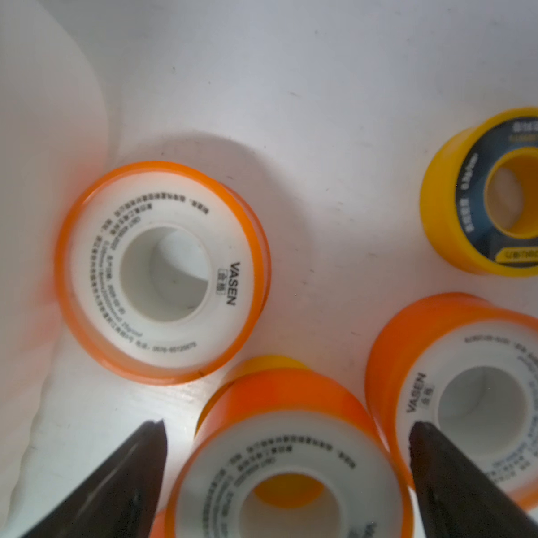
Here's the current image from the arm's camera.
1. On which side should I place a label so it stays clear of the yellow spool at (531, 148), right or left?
left
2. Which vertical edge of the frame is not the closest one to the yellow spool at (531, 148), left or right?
left
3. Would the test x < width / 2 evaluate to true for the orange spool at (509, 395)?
no
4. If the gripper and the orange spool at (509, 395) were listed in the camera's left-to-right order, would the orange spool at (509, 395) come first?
no
